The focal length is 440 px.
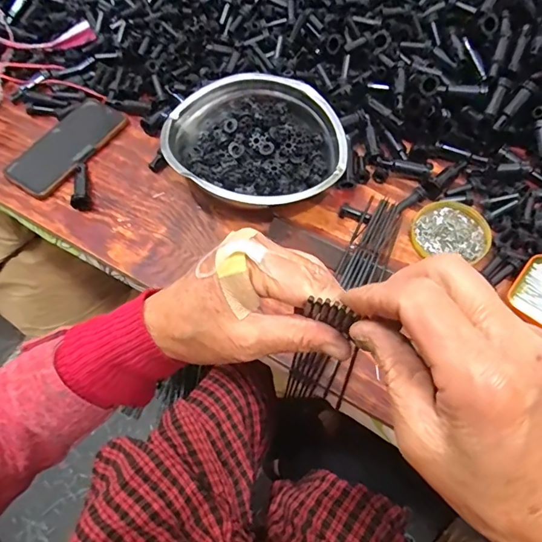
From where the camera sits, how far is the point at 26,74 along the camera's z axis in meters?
0.68

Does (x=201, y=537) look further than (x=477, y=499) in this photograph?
Yes

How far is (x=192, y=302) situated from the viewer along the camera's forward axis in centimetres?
25.0

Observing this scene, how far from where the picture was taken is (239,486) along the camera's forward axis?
23.75 inches

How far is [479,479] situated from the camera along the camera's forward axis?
0.565 ft

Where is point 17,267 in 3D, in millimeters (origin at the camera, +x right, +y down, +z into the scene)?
(-582, -9, 1017)

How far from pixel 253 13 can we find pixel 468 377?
661mm

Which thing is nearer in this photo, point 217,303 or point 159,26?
point 217,303

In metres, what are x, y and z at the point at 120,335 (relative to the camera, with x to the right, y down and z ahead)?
(-0.089, 0.038, 0.263)

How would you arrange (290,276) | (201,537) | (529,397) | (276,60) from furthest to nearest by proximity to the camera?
(276,60), (201,537), (290,276), (529,397)

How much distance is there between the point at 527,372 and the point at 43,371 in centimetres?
26.0

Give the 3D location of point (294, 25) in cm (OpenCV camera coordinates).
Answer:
(3.3, -33.8, 60.8)

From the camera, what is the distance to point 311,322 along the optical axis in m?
0.26

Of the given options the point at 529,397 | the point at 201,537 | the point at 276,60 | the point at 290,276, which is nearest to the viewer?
the point at 529,397

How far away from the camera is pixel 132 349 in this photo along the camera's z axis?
260mm

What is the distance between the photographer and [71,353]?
26.8 centimetres

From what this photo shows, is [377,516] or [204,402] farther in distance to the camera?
[204,402]

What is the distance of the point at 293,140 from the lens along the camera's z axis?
1.784 feet

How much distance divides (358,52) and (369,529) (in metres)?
0.60

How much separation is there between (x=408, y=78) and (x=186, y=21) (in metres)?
0.33

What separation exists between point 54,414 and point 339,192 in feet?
1.28

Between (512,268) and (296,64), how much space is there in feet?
1.25

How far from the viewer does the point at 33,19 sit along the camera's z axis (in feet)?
2.28
